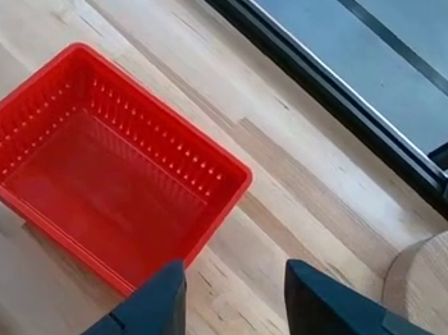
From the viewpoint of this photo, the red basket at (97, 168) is 33 centimeters away.
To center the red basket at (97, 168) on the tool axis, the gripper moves 9 centimeters to the left and 3 centimeters down.
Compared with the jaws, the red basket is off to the left.
